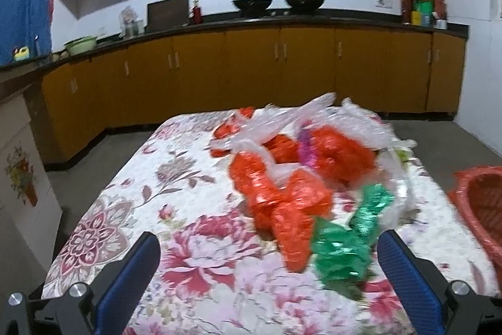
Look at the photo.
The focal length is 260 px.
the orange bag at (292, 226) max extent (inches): 2.6
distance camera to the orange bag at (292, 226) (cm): 26.3
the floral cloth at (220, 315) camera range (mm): 205
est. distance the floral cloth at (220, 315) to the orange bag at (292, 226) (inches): 4.5
